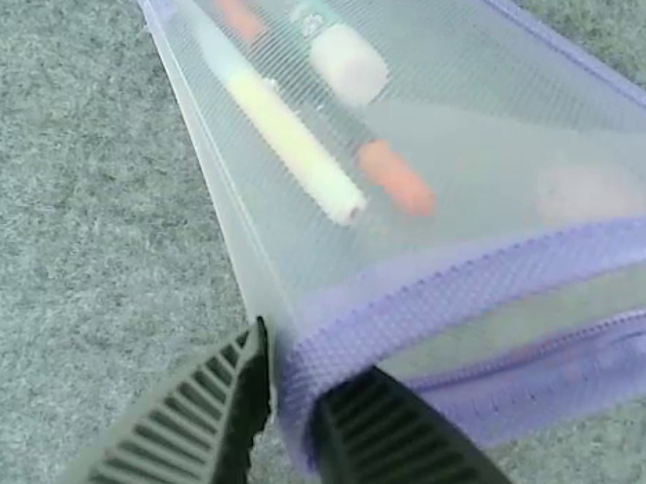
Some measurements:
Query: What is the distance between the camera and pixel column 21, row 476? (Unit: m)
Result: approximately 0.256 m
Query: Compute the depth of pixel column 180, row 202 in camera coordinates. (Unit: m)
Result: approximately 0.263 m
Query: From where this photo was taken, how far away is pixel column 165, row 260? (Unit: m)
Result: approximately 0.263 m
